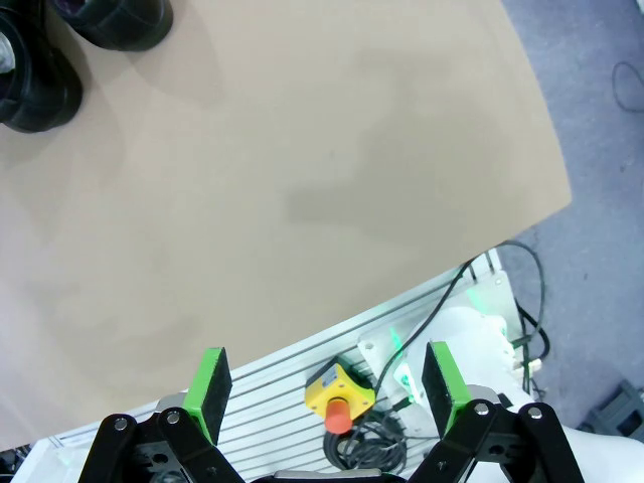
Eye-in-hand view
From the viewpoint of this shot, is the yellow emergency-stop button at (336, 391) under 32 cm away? no
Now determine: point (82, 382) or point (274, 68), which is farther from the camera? point (82, 382)
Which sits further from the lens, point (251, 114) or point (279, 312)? point (279, 312)
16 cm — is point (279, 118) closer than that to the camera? no
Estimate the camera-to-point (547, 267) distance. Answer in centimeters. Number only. 133.5
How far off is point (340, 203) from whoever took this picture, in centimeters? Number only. 32.3
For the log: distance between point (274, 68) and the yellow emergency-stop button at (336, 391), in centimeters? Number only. 41.4
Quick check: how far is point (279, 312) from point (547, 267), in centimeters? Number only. 139.4
